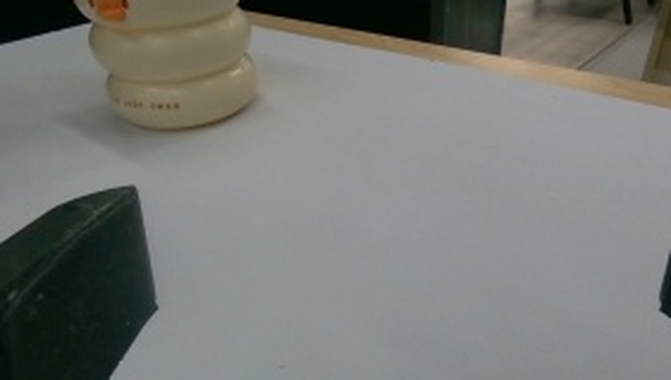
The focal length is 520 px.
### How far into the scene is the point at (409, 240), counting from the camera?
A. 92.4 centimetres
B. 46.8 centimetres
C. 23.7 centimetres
C

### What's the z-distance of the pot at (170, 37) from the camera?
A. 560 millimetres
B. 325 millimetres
B

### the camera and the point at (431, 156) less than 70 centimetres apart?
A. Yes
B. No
A

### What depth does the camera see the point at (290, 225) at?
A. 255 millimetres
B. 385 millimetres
A

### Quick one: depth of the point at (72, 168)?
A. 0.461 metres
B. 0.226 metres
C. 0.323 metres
C

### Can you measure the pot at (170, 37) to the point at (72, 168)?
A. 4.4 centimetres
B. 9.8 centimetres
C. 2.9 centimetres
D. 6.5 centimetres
B

